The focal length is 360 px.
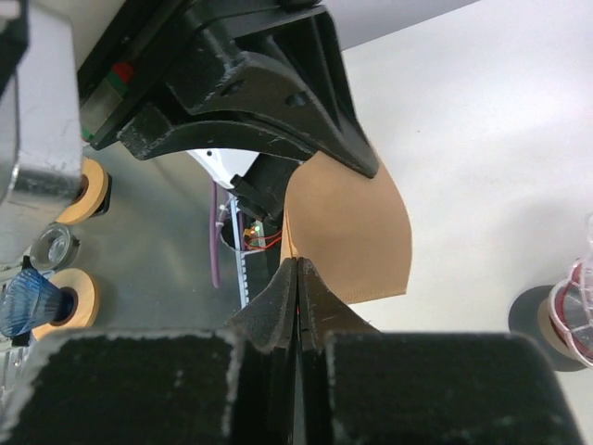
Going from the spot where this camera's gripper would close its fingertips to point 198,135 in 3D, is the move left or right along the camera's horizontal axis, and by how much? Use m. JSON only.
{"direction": "left", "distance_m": 0.033}

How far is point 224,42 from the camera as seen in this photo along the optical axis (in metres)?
0.088

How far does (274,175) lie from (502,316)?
1.011 ft

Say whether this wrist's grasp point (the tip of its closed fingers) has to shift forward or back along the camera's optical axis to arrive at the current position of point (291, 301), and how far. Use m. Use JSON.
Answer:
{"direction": "back", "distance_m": 0.052}

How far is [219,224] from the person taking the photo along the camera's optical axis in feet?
1.814

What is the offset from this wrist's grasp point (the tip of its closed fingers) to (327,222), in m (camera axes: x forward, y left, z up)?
(0.015, -0.013, 0.018)

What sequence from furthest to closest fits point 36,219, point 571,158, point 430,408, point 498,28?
point 498,28 > point 571,158 > point 36,219 > point 430,408

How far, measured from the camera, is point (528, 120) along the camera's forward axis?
1.584ft

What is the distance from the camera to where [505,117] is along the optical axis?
1.619ft

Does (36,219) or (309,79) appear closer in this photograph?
(36,219)

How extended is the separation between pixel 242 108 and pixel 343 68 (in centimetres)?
7.5

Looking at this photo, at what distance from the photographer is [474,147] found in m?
0.491

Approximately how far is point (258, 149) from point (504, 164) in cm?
43.2

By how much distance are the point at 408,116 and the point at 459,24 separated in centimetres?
18.1

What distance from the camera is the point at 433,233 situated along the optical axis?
469 millimetres

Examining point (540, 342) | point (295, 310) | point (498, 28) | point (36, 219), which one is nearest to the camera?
point (36, 219)

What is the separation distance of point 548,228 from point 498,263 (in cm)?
7.4

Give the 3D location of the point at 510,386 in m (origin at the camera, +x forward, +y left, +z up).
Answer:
(0.030, -0.018, -0.014)

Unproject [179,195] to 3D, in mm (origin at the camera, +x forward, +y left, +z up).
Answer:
(597, 200, 49)

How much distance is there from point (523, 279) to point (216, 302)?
1.296 ft

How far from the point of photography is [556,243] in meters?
0.425

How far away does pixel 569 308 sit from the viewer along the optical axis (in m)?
0.291

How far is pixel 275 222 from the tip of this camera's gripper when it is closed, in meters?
0.351

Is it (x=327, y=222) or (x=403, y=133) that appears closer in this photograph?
(x=327, y=222)

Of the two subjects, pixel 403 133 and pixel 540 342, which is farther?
pixel 403 133

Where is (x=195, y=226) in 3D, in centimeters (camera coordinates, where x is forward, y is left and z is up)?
(56.8, 16.5, -0.3)

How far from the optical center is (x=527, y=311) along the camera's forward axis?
0.385 meters
